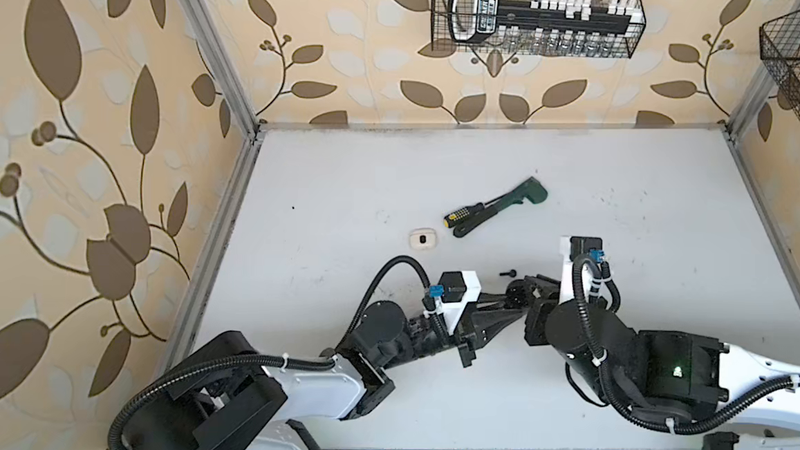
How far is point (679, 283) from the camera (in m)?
0.970
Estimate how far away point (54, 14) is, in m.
0.697
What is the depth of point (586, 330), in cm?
46.7
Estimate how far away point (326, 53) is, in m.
1.100
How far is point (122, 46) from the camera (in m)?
0.818
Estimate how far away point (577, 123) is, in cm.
124.8
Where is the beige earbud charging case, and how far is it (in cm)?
(419, 239), 100.3 cm
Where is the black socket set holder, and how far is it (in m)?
(477, 12), 0.849 m
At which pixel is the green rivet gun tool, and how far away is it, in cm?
(463, 220), 103.8 cm
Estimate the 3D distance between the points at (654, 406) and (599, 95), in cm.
81.9
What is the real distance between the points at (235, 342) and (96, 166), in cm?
46.4
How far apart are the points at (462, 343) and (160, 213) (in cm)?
61.8
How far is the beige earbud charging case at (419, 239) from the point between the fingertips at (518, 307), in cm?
32.8
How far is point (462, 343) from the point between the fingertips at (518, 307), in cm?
10.2
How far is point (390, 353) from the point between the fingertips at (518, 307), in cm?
19.2
